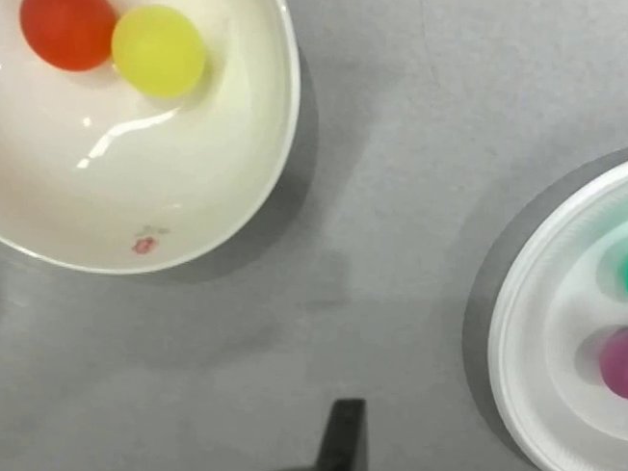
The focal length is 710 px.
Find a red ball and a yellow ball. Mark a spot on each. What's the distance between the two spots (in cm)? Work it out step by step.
Red ball: pixel (69, 18), depth ≈ 30.0 cm
Yellow ball: pixel (155, 42), depth ≈ 30.4 cm
Difference across the image ≈ 3.6 cm
Depth difference = 30.4 − 30.0 = 0.4 cm
Straight-line distance = √(difference across the image² + depth difference²) = √(3.6² + 0.4²) = 3.6 cm
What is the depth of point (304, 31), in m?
0.34
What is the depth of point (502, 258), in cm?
38.6
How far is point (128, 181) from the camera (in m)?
0.35
